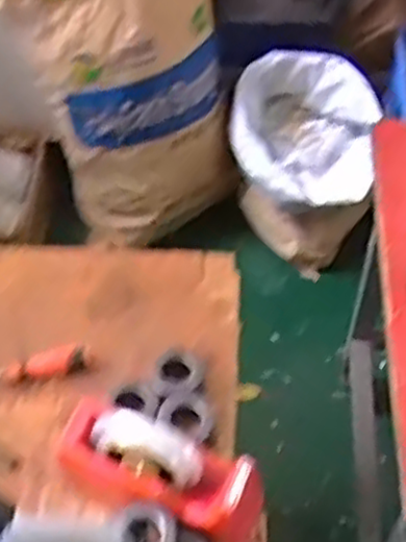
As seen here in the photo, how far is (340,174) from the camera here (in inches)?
62.73

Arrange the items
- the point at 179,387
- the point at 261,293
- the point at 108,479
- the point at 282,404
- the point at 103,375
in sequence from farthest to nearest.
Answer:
1. the point at 261,293
2. the point at 282,404
3. the point at 103,375
4. the point at 179,387
5. the point at 108,479

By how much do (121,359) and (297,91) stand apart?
2.996 feet

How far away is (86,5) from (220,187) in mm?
476

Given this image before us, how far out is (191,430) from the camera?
32.13 inches

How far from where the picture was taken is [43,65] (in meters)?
1.558

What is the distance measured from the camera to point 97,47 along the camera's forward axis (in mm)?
1484

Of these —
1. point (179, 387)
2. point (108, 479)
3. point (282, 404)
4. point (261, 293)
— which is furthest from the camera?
point (261, 293)

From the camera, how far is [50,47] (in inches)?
59.33

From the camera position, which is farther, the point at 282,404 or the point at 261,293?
the point at 261,293

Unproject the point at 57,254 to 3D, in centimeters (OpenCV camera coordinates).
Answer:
(-18.0, -1.9, 97.1)

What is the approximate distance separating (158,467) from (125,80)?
3.222ft

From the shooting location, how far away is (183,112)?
5.175ft

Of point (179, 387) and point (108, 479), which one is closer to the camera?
point (108, 479)

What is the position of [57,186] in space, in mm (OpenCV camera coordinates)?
(-320, -185, 1743)

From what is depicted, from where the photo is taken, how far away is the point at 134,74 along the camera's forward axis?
1517 millimetres

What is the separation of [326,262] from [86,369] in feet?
3.157

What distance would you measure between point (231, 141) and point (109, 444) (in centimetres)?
103.3

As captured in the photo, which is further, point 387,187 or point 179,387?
point 387,187

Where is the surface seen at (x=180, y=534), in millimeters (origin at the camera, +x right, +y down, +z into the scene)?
(-22, 254, 721)

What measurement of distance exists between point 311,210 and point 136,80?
0.438 metres

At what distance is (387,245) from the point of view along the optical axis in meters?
0.965

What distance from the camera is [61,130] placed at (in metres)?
1.610
